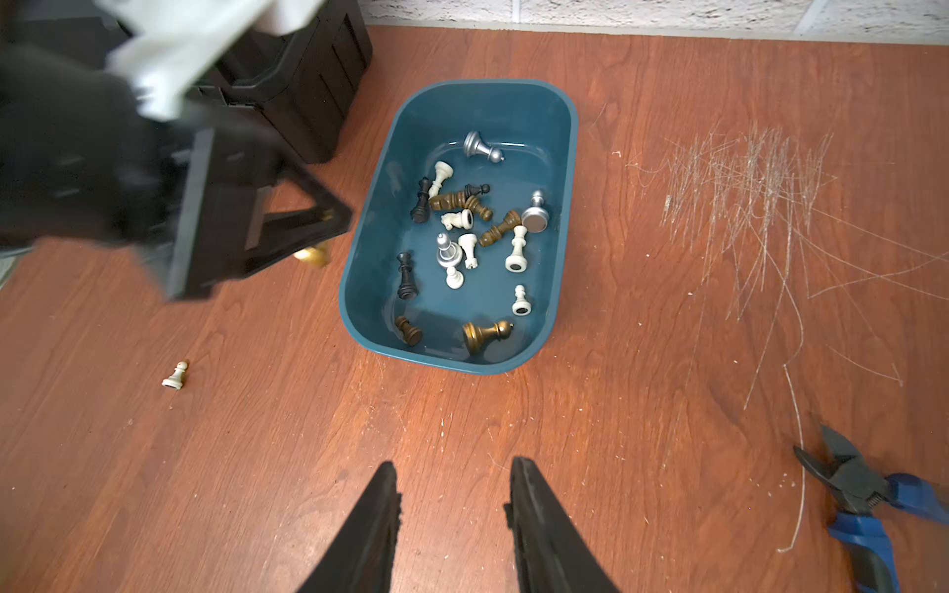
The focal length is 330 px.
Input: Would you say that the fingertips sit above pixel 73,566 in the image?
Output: Yes
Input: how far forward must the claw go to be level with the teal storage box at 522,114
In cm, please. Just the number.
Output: 29.9
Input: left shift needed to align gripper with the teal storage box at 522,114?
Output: No
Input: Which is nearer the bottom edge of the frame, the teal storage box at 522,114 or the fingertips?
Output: The fingertips
